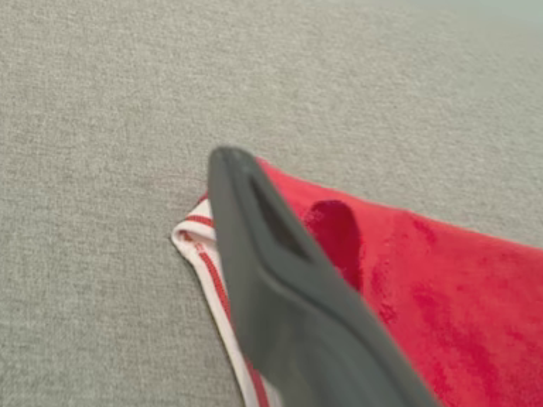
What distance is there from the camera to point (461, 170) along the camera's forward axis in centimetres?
37.0

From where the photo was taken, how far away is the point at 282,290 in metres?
0.09

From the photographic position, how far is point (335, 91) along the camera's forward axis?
0.37 metres

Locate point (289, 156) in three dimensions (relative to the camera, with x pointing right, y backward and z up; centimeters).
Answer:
(0.7, -31.3, 2.1)

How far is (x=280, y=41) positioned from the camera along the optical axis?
15.09 inches

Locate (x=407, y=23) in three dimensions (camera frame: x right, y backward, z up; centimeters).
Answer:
(8.6, -48.8, 11.8)

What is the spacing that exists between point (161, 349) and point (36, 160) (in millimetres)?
80

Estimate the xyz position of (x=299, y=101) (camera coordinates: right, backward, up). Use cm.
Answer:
(1.3, -34.5, 4.9)

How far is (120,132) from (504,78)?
0.29 metres

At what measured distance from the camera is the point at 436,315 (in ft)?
0.75

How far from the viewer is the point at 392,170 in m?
0.34

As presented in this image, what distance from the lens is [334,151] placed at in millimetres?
330

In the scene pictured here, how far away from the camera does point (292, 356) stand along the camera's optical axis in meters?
0.09

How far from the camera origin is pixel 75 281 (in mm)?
219
